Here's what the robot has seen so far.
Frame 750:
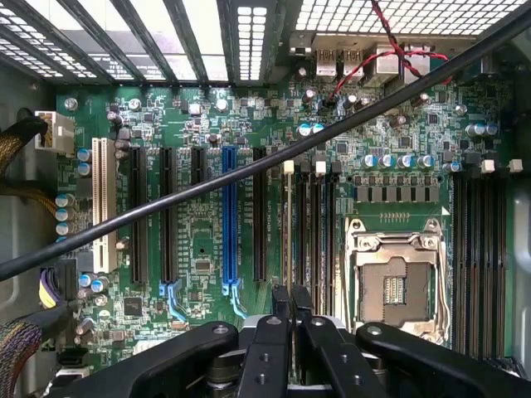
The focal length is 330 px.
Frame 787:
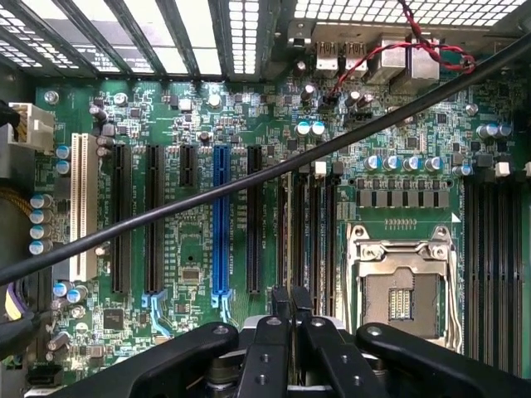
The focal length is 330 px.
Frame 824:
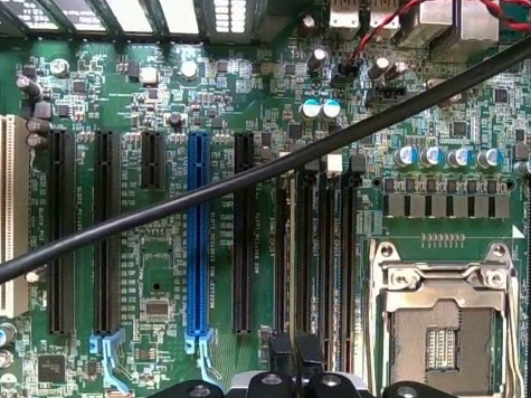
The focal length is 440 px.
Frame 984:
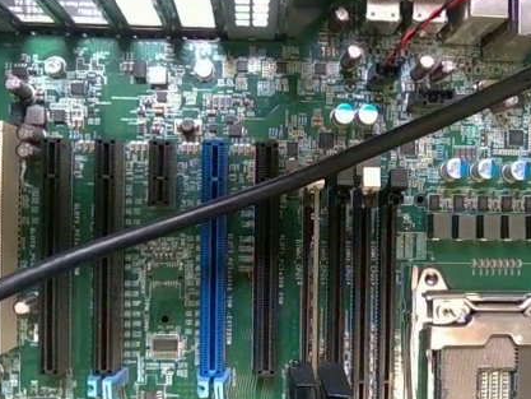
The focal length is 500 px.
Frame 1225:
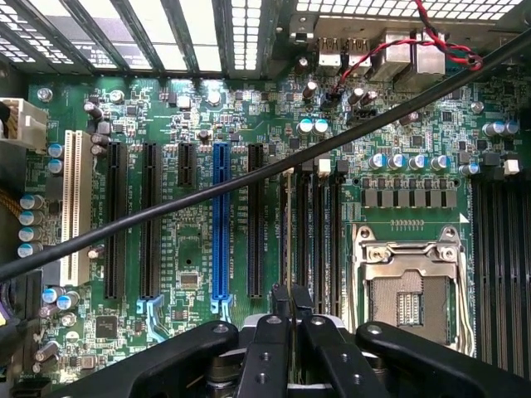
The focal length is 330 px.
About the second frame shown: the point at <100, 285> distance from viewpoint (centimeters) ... 20.2
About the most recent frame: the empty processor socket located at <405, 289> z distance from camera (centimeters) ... 20.1
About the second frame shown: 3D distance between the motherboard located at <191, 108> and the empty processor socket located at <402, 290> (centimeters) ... 17.9
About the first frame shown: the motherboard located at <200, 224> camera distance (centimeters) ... 22.5
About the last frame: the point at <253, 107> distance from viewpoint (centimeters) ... 20.3
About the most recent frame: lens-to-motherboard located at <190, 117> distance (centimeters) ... 20.0
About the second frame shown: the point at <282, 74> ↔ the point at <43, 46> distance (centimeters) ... 13.2
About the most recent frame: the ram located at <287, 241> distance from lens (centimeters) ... 19.4
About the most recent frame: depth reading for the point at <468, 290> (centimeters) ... 20.5
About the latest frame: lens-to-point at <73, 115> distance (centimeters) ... 19.4
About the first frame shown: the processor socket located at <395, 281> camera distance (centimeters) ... 23.1
